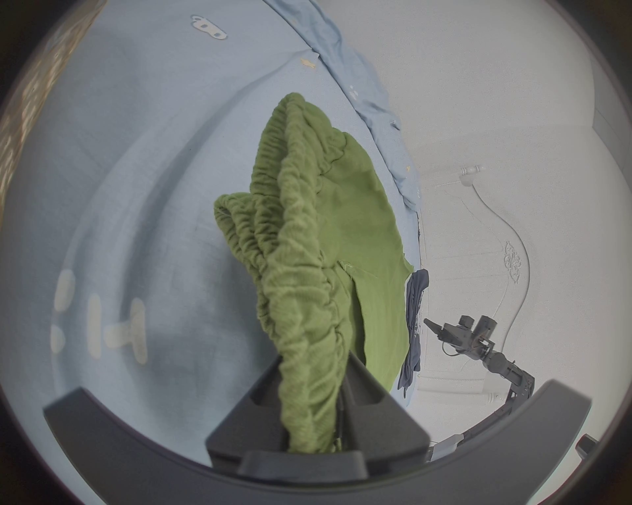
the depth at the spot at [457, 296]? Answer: 73.8 cm
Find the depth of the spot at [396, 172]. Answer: 55.1 cm
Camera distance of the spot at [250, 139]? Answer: 10.8 cm
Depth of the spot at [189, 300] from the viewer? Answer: 7.1 cm
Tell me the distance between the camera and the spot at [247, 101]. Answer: 10.5 cm
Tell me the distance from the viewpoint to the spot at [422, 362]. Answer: 71.9 cm
